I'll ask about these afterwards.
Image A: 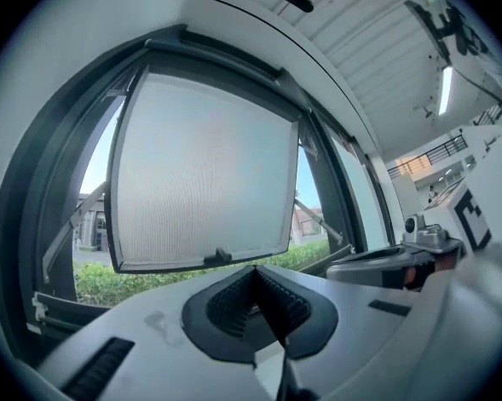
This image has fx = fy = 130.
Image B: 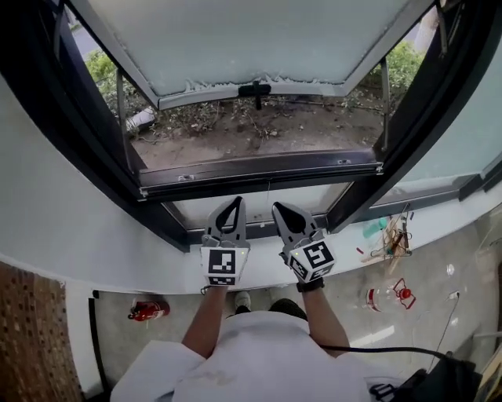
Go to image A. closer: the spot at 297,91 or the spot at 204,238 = spot at 204,238
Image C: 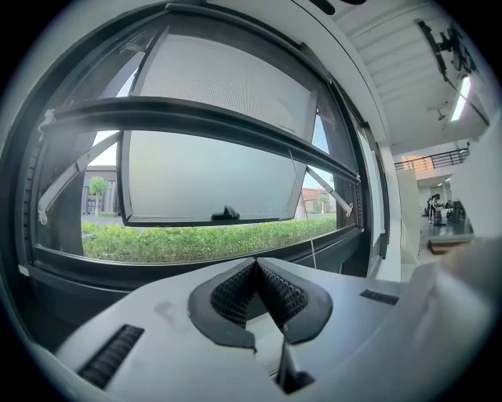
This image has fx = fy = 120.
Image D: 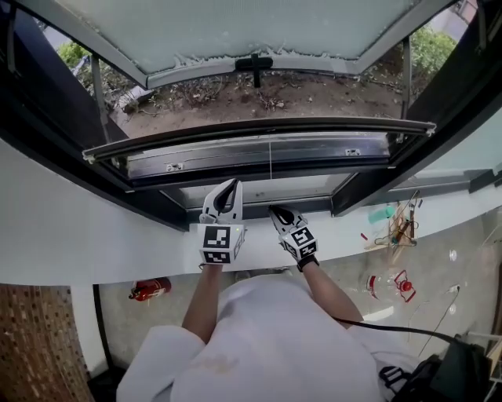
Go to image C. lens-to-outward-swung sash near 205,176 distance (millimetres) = 415
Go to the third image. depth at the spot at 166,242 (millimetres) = 856
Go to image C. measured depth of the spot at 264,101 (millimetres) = 427
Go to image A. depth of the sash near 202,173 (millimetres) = 465
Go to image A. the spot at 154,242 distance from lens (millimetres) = 381
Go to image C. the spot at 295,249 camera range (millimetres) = 184
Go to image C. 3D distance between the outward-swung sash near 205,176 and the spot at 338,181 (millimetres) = 561
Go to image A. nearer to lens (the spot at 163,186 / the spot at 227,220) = spot at 163,186
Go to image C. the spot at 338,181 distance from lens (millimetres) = 463
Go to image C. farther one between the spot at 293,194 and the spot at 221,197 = spot at 293,194
